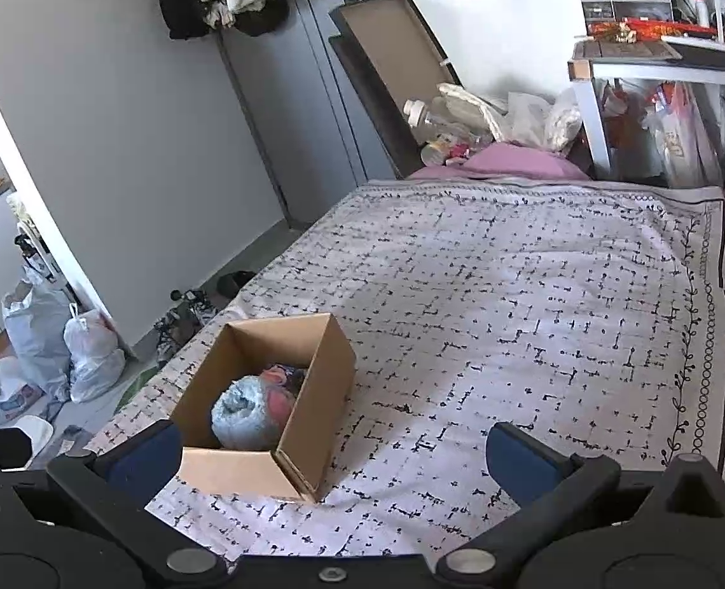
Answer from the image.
**Question:** Please determine how far apart the spot at column 335, row 347 and the spot at column 324, row 526 are. (Unit: m)
**Answer:** 0.197 m.

**Question:** Tell me the distance between the camera and the spot at column 335, row 347. (Unit: m)
**Answer:** 0.525 m.

**Question:** distance from camera to the spot at column 563, row 145 in m?
**Answer:** 0.957 m.

**Question:** What depth does the camera see the spot at column 599, row 247 at in m?
**Answer:** 0.615 m.

**Question:** Give me the depth of the spot at column 362, row 229. (Unit: m)
**Answer:** 0.880 m.

**Question:** Checking: how far is the spot at column 324, row 526 from my camera right now in m?
**Answer:** 0.411 m.

